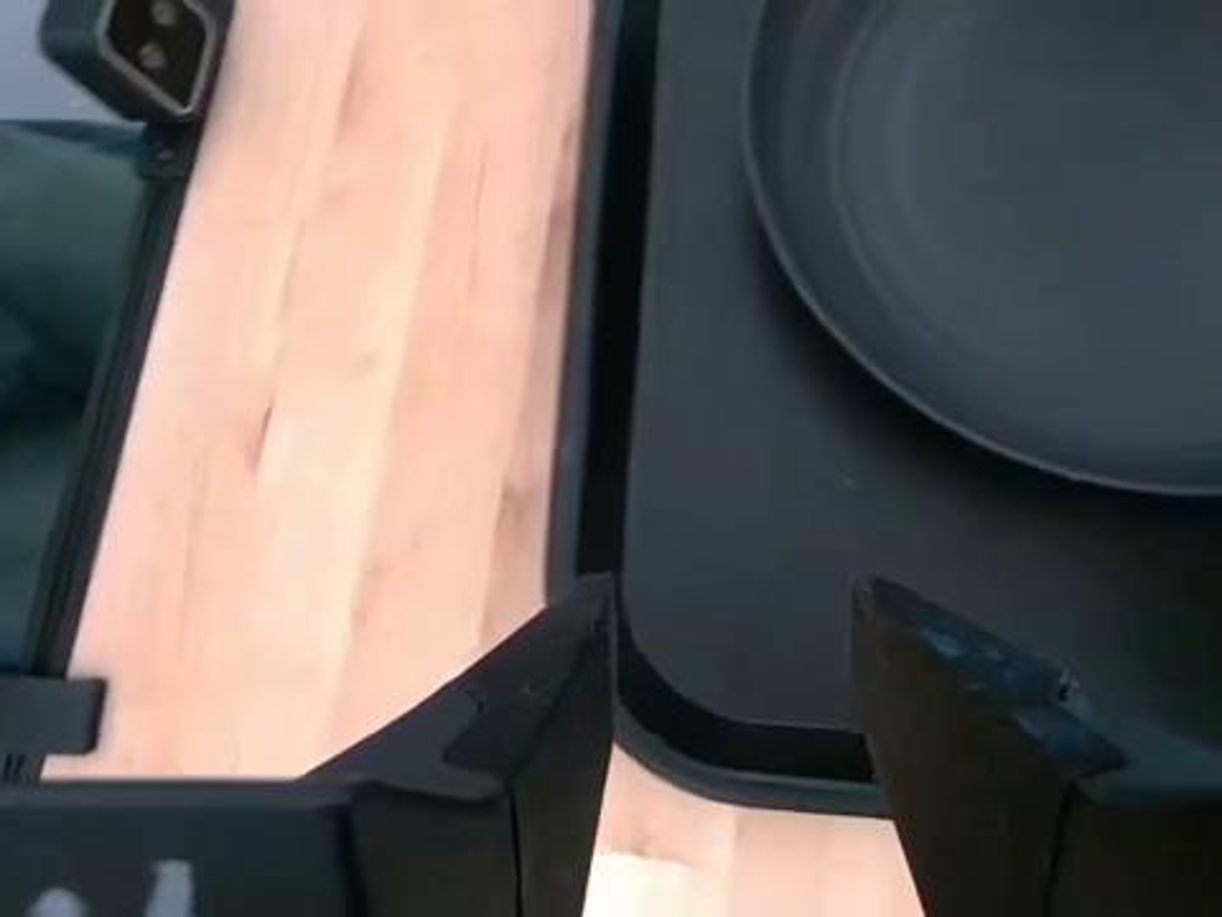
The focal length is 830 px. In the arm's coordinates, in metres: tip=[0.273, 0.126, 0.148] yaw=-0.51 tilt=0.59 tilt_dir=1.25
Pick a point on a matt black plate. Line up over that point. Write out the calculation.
Matt black plate: pixel (1121, 205)
Where the gripper would land: (761, 630)
Error right in the picture ≈ 0.123 m
Error up in the picture ≈ 0.136 m
Picture right, in the arm's axes = (cos(yaw), sin(yaw)) = (cos(-0.51), sin(-0.51)) = (0.873, -0.488)
Picture up, in the arm's axes = (-sin(yaw), cos(yaw)) = (0.488, 0.873)
Move = error right * picture right + error up * picture up = 0.123 * (0.873, -0.488) + 0.136 * (0.488, 0.873) = (0.174, 0.059) m
Target = tip + move = (0.273, 0.126) + (0.174, 0.059) = (0.447, 0.185) m
Distance to move = sqrt(0.174^2 + 0.059^2) = 0.184 m
Lined up before the move (within 0.02 m)? 0.184 >= 0.02, so no
